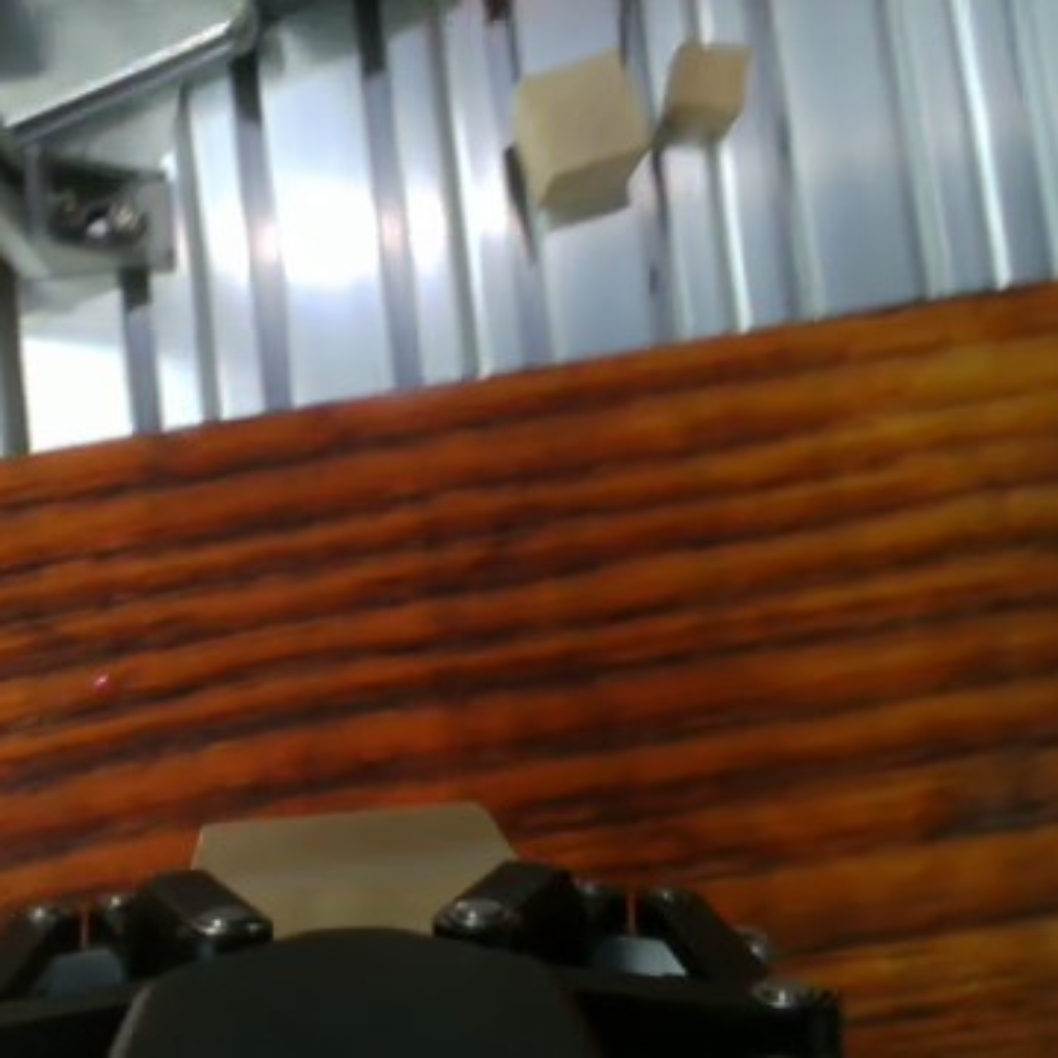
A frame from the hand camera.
The block seen at column 580, row 121 — depth?
=> 0.38 meters
Teleop here, how wide is the block seen at column 580, row 121 so I can set the jaws?
=> 0.04 meters
